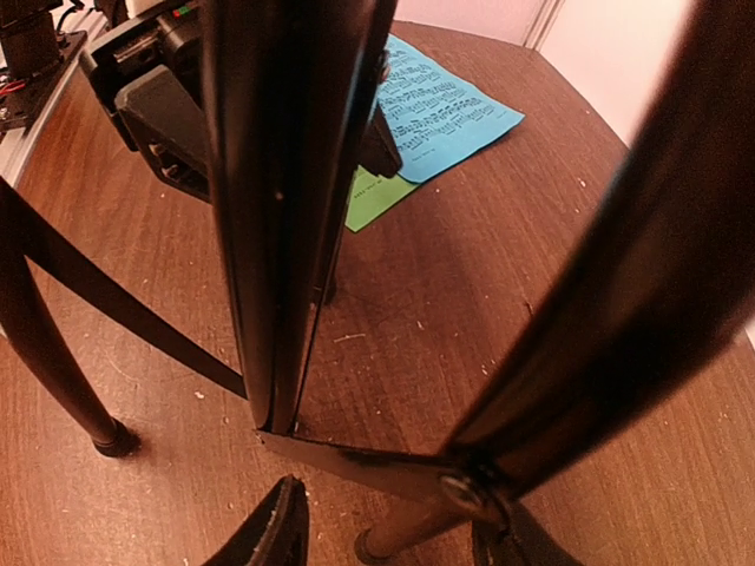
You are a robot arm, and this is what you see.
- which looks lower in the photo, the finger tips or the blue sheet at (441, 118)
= the finger tips
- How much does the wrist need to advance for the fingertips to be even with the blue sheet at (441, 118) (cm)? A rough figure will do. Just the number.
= 34
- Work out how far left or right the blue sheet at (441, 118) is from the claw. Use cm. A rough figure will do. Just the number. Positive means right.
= 6
